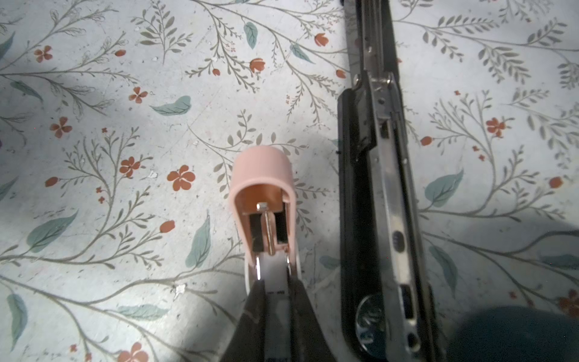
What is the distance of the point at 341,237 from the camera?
0.404 ft

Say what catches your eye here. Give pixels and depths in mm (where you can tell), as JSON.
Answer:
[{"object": "narrow pale strip", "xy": [277, 292], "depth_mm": 85}, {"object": "pink stapler", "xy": [263, 176]}, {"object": "black stapler", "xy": [375, 188], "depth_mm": 106}]

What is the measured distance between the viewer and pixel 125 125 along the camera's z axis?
0.462 feet

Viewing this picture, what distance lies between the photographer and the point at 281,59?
0.153m

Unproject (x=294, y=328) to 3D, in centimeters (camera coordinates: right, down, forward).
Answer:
(0.6, 5.1, 7.2)

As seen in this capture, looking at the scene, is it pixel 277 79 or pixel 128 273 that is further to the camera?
pixel 277 79

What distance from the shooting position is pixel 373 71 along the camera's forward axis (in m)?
0.119

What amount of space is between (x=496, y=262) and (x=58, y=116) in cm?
30.0

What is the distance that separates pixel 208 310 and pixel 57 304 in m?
0.088

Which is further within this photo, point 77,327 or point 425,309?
point 77,327

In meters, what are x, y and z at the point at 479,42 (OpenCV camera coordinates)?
(0.154, -0.096, 0.156)

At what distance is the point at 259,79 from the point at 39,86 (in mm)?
160

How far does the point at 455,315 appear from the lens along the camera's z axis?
115mm

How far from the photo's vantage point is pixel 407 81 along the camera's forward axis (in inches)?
5.84

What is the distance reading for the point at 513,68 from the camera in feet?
0.495

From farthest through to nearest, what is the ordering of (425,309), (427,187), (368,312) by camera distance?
(427,187) → (368,312) → (425,309)

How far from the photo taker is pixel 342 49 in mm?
155

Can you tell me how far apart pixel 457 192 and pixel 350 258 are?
83mm
